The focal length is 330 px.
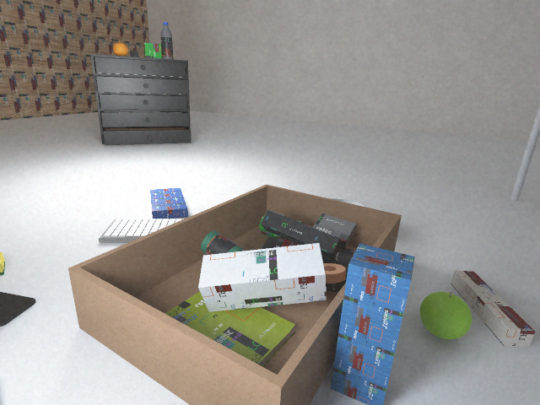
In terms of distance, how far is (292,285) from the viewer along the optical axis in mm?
565

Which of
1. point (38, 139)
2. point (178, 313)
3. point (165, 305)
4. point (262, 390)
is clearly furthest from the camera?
point (38, 139)

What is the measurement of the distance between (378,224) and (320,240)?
19.4cm

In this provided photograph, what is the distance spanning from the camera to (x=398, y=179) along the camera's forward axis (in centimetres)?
160.8

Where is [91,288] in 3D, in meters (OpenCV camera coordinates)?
(-0.277, 0.134, 0.517)

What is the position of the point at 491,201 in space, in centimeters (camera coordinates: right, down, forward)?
(90.0, -0.5, 135.6)

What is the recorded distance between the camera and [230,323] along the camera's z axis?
58.3cm

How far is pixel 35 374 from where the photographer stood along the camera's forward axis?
19.32 inches

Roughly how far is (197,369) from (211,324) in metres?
0.155

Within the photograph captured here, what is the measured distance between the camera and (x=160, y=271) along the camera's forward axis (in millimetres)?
705

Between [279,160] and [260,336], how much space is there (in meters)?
1.383

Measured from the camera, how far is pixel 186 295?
2.222ft

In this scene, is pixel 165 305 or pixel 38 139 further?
pixel 38 139

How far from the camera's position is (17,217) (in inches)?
39.39

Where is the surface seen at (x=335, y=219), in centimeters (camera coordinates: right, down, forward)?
(17.1, 4.5, 87.5)

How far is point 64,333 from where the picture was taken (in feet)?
1.866

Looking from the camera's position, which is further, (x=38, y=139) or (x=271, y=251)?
(x=38, y=139)

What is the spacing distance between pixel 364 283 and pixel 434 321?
0.254 metres

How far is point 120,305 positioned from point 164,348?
0.095 meters

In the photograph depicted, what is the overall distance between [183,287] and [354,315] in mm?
399

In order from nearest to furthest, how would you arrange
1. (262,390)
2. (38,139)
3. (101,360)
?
(262,390), (101,360), (38,139)

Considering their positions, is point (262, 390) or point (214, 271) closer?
point (262, 390)

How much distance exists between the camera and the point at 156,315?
1.463 ft
